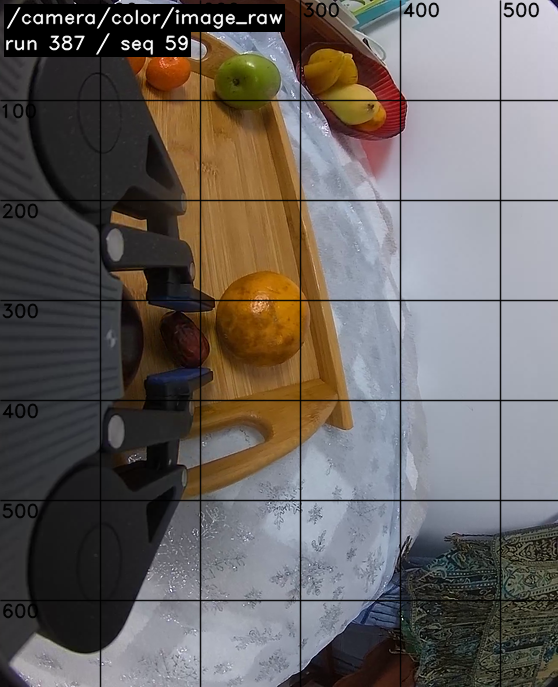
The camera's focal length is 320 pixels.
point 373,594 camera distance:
294 millimetres.
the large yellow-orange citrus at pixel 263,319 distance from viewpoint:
162 millimetres.
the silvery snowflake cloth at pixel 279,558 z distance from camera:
197 millimetres.
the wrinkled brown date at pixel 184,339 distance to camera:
134 millimetres.
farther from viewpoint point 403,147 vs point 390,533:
Point 403,147.
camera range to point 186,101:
205 millimetres.
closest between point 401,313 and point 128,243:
Point 128,243.
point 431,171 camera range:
480 millimetres.
